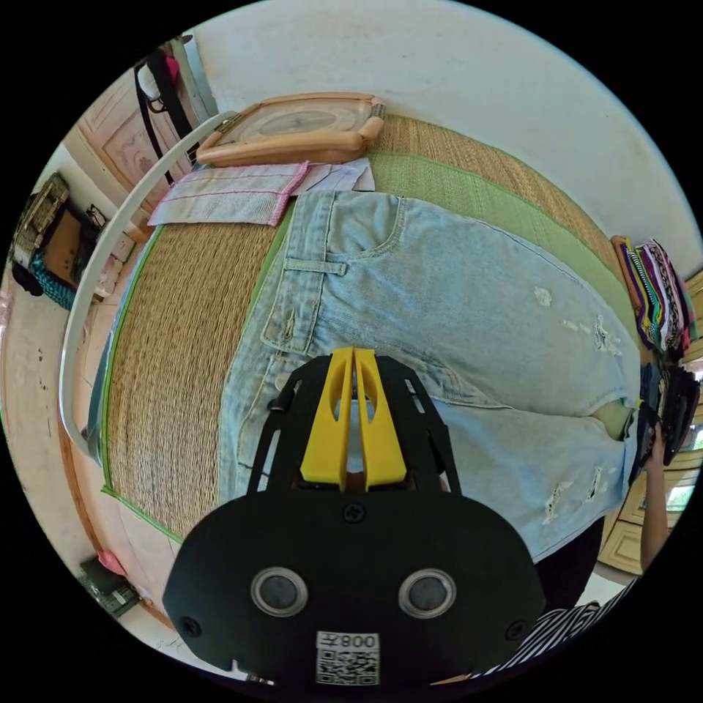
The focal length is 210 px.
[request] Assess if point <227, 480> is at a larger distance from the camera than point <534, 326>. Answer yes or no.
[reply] No
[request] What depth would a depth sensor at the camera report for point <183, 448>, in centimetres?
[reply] Somewhere near 20 cm.
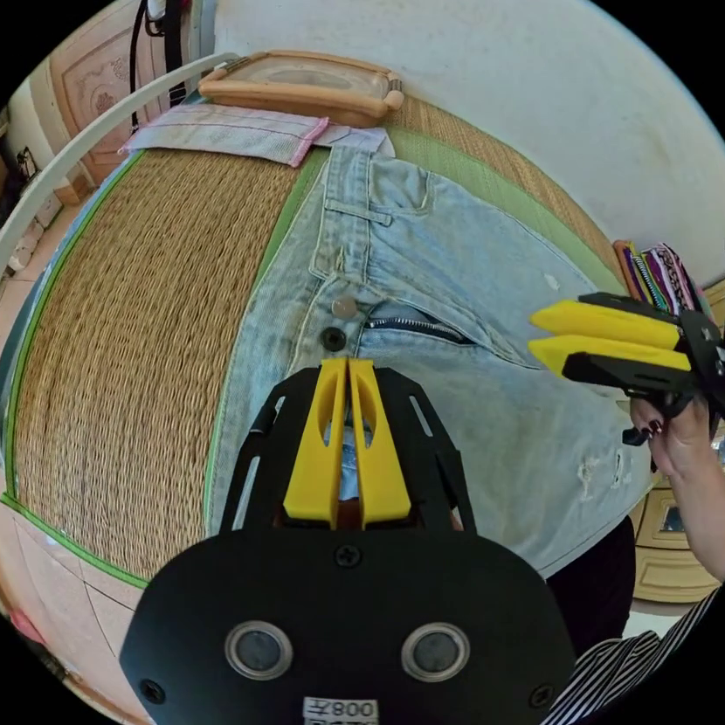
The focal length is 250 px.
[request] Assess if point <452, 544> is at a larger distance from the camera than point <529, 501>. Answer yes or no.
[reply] No
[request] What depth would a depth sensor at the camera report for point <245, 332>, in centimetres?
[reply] Somewhere near 19 cm.
